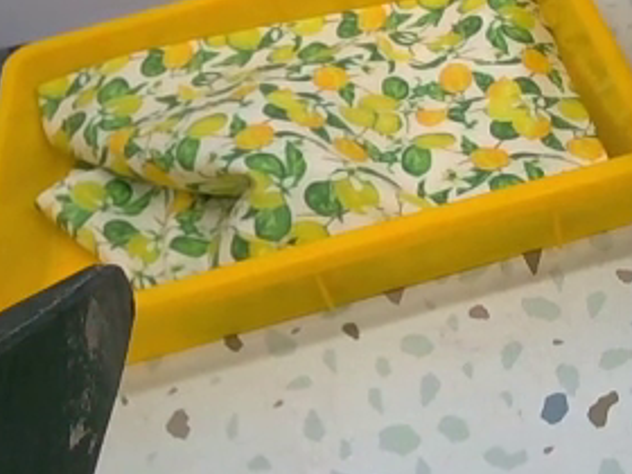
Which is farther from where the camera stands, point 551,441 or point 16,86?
point 16,86

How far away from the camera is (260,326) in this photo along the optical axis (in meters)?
0.489

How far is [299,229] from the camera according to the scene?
1.493 feet

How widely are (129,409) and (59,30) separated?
0.373 metres

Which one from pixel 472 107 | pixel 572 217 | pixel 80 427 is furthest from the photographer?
pixel 472 107

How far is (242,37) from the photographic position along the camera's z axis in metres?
0.602

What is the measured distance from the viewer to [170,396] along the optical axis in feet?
1.585

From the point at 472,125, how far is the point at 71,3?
1.233ft

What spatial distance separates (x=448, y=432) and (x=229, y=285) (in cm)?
12.6

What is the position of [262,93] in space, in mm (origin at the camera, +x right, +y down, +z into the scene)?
(-30, -84, 516)

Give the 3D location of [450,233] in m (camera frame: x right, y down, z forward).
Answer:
(0.066, -0.002, 0.426)

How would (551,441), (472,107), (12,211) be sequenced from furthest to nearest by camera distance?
(12,211), (472,107), (551,441)

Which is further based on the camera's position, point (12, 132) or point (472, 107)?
point (12, 132)

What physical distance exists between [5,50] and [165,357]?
1.211 ft

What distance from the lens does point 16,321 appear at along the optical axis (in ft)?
0.394

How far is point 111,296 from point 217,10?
18.87 inches

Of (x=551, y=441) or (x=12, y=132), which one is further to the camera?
(x=12, y=132)

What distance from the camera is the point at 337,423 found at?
1.458ft

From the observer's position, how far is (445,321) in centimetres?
45.9

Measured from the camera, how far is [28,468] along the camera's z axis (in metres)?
0.118

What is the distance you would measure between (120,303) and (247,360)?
336mm

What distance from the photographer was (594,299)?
0.441 metres

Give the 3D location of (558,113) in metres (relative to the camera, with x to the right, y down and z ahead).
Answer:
(0.141, -0.071, 0.495)
